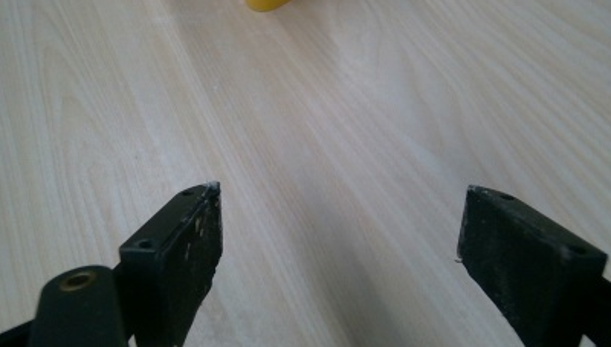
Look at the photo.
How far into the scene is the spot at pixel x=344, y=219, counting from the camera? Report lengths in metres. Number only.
0.169
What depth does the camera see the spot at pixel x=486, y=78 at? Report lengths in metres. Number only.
0.185
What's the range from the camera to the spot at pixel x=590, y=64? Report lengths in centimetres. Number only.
18.2
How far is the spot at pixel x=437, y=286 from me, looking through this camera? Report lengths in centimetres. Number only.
15.6
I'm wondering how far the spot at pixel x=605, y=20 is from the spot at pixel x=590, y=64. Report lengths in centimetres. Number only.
3.2
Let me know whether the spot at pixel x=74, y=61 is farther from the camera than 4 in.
Yep
